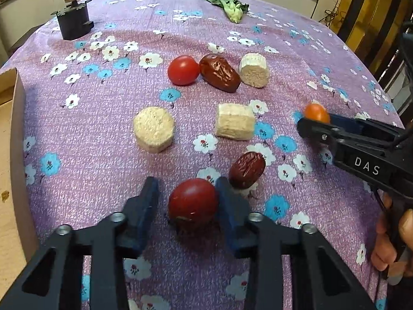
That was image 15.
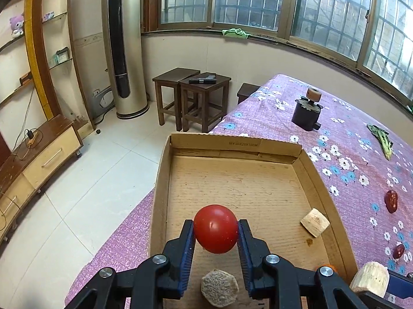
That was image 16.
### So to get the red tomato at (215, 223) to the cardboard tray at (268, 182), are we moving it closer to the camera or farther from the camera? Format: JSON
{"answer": "farther"}

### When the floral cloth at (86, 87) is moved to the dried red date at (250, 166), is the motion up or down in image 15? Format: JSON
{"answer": "down"}

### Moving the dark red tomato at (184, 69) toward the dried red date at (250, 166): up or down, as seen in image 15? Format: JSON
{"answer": "down"}

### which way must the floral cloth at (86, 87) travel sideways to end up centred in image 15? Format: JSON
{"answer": "right"}

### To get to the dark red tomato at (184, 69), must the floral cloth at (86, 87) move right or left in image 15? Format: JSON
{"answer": "right"}

